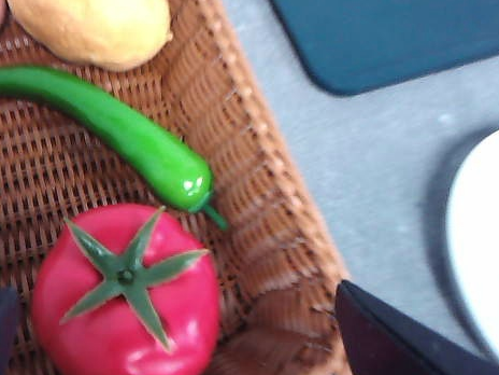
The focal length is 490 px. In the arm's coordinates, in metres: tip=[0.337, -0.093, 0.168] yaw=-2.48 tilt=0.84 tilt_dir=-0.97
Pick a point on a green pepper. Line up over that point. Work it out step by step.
Green pepper: at (179, 176)
Going straight down, the gripper lands at: (172, 340)
Offset right in the picture ≈ 0.004 m
Offset up in the picture ≈ 0.085 m
Picture right, in the arm's axes = (cos(yaw), sin(yaw)) = (cos(-2.48), sin(-2.48)) = (-0.789, -0.614)
Picture up, in the arm's axes = (-sin(yaw), cos(yaw)) = (0.614, -0.789)
Move = offset right × picture right + offset up × picture up = 0.004 × (-0.789, -0.614) + 0.085 × (0.614, -0.789) = (0.049, -0.070) m
Target = tip + move = (0.337, -0.093) + (0.049, -0.070) = (0.386, -0.163) m
Length of the move = √(0.049² + (-0.070)²) = 0.085 m
Lined up to begin with (within 0.02 m)? 0.085 ≥ 0.02, so no
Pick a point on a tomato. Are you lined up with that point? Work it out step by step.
Tomato: at (100, 330)
Going straight down, the gripper lands at: (172, 340)
Offset right in the picture ≈ -0.027 m
Offset up in the picture ≈ 0.003 m
Picture right, in the arm's axes = (cos(yaw), sin(yaw)) = (cos(-2.48), sin(-2.48)) = (-0.789, -0.614)
Picture up, in the arm's axes = (-sin(yaw), cos(yaw)) = (0.614, -0.789)
Move = offset right × picture right + offset up × picture up = -0.027 × (-0.789, -0.614) + 0.003 × (0.614, -0.789) = (0.023, 0.014) m
Target = tip + move = (0.337, -0.093) + (0.023, 0.014) = (0.360, -0.079) m
Length of the move = √(0.023² + 0.014²) = 0.027 m
Lined up (within 0.02 m)? 0.027 ≥ 0.02, so no
